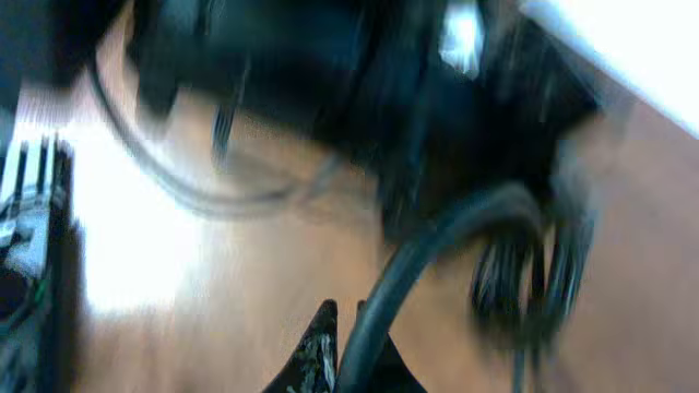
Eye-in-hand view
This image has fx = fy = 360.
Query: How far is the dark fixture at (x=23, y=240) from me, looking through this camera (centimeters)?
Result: 31.8 cm
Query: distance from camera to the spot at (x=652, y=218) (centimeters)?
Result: 37.3 cm
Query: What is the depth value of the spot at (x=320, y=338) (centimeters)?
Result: 7.1 cm
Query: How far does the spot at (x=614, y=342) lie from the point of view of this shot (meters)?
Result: 0.301 m
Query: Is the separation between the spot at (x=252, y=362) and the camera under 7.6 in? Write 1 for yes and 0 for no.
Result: 0
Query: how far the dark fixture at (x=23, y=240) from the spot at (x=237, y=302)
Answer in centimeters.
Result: 20.2 cm
